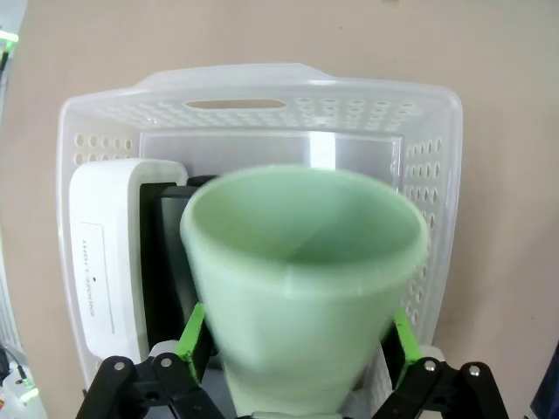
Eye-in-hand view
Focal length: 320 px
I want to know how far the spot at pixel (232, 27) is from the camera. I'd estimate 20.3 centimeters.
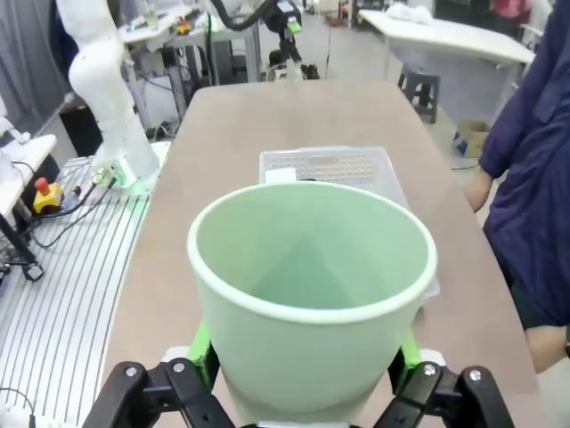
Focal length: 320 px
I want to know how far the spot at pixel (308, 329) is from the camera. I'd estimate 6.6 centimeters.
